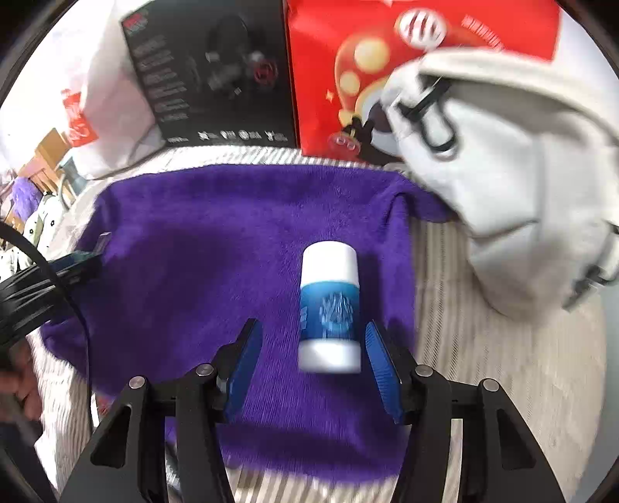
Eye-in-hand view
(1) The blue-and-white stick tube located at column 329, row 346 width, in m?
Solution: 0.033 m.
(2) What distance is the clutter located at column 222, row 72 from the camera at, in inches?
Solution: 6.8 in.
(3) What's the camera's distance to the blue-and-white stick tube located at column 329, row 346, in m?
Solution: 0.117 m.
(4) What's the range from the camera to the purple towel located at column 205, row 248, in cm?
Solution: 18.9 cm.
